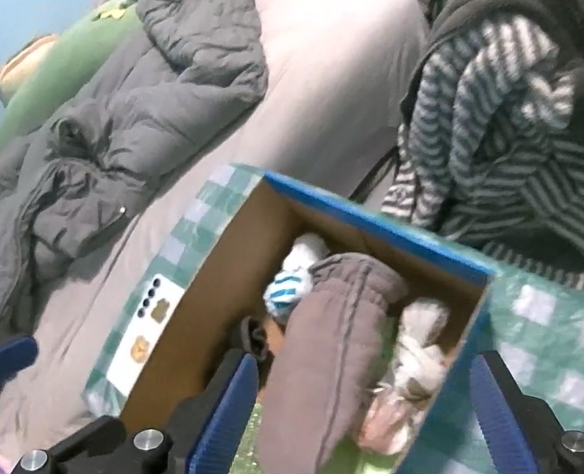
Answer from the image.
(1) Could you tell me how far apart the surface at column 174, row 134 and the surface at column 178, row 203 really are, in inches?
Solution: 6.2
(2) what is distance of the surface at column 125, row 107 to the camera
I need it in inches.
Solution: 39.2
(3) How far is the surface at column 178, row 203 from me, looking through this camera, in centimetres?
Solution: 94.7
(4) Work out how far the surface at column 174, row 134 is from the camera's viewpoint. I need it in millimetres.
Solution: 912
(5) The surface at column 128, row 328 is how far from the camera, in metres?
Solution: 0.515
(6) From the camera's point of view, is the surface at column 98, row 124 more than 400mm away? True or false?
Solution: True.
